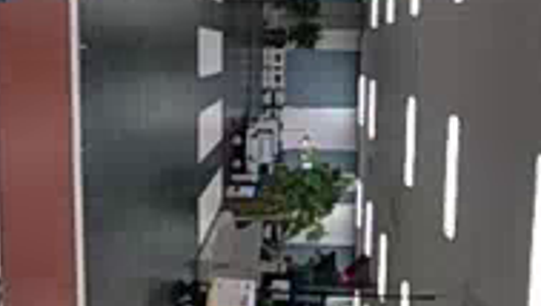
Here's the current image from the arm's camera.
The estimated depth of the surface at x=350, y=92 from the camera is 9.59 m.
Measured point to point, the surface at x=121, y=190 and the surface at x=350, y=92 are 6.14 m apart.
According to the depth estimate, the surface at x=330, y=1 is 9.34 m from the camera.
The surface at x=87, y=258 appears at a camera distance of 3.35 m.
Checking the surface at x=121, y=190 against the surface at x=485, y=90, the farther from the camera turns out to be the surface at x=485, y=90.
